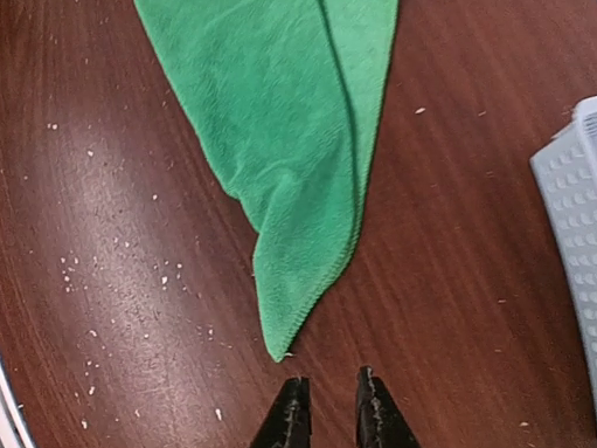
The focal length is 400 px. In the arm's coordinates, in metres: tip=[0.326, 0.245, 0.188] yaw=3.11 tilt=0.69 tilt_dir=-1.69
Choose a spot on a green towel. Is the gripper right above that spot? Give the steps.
Green towel: at (266, 2)
Going straight down, the gripper lands at: (316, 331)
Error right in the picture: about -0.041 m
Error up in the picture: about 0.264 m
Picture right, in the arm's axes = (cos(yaw), sin(yaw)) = (cos(3.11), sin(3.11)) = (-1.000, 0.032)
Picture up, in the arm's axes = (-sin(yaw), cos(yaw)) = (-0.032, -1.000)
Move = error right * picture right + error up * picture up = -0.041 * (-1.000, 0.032) + 0.264 * (-0.032, -1.000) = (0.033, -0.265) m
Target = tip + move = (0.326, 0.245) + (0.033, -0.265) = (0.359, -0.020) m
Distance to move = sqrt(0.033^2 + (-0.265)^2) = 0.267 m
Lined up (within 0.02 m)? 0.267 >= 0.02, so no
